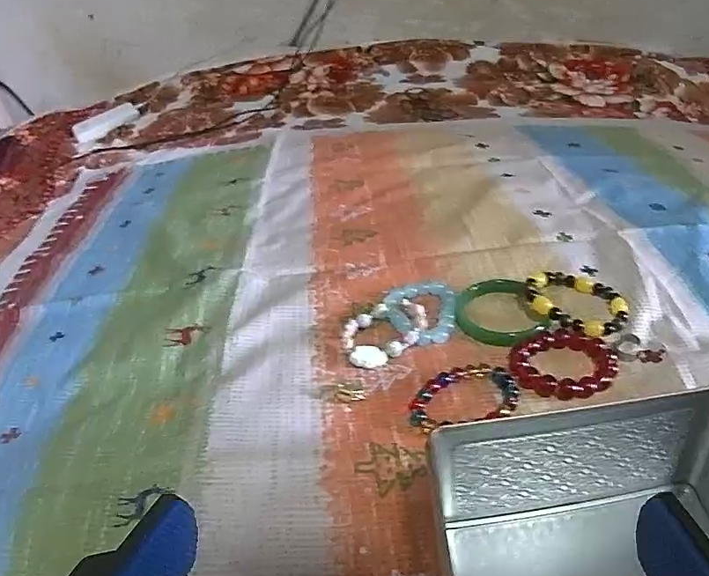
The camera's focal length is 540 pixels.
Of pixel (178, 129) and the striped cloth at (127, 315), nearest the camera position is the striped cloth at (127, 315).
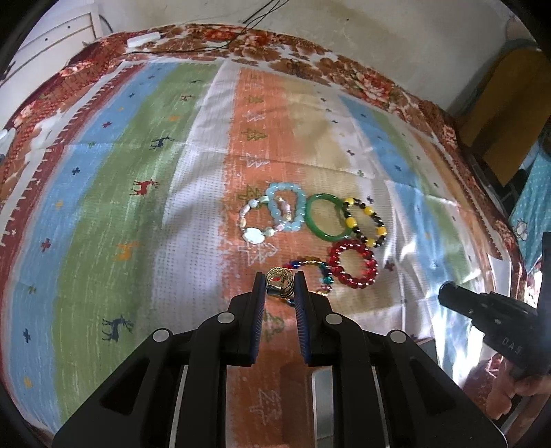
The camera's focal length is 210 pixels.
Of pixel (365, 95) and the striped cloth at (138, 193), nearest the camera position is the striped cloth at (138, 193).
